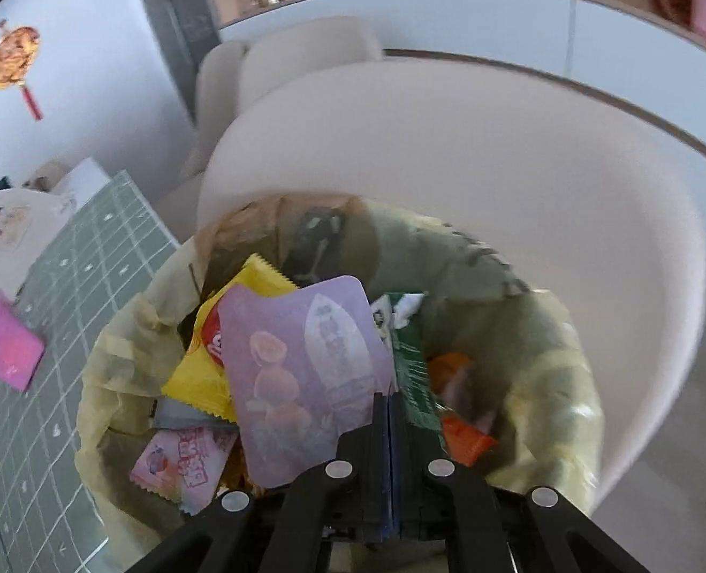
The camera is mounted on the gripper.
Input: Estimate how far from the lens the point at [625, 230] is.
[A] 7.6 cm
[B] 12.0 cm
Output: [B] 12.0 cm
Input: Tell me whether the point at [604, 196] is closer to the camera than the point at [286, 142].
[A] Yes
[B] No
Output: [A] Yes
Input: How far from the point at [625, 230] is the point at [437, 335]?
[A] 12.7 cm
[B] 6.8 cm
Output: [A] 12.7 cm
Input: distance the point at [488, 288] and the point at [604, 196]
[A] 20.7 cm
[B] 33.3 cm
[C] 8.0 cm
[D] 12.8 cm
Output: [C] 8.0 cm
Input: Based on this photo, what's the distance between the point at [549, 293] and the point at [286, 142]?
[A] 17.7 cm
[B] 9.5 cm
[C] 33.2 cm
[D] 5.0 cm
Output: [A] 17.7 cm
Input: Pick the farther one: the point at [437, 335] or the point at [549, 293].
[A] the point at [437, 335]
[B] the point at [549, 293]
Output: [A] the point at [437, 335]
